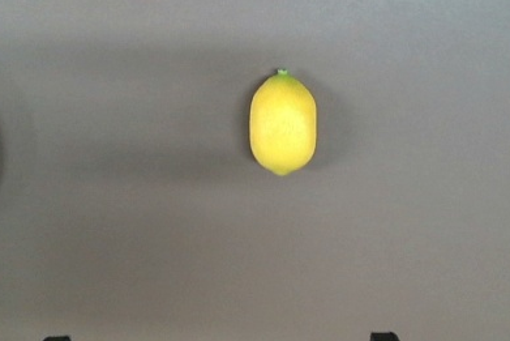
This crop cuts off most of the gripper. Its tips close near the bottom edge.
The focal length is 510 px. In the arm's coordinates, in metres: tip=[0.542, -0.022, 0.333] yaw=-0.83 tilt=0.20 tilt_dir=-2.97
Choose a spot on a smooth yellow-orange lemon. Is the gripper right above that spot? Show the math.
Smooth yellow-orange lemon: at (283, 107)
Spot straight below the gripper: (274, 136)
Error right in the picture ≈ 0.007 m
Error up in the picture ≈ 0.024 m
Picture right, in the arm's axes = (cos(yaw), sin(yaw)) = (cos(-0.83), sin(-0.83)) = (0.675, -0.738)
Picture up, in the arm's axes = (-sin(yaw), cos(yaw)) = (0.738, 0.675)
Move = error right × picture right + error up × picture up = 0.007 × (0.675, -0.738) + 0.024 × (0.738, 0.675) = (0.022, 0.011) m
New position = tip + move = (0.542, -0.022) + (0.022, 0.011) = (0.564, -0.011) m
Distance to move = √(0.022² + 0.011²) = 0.025 m
Lined up (within 0.02 m)? 0.025 ≥ 0.02, so no
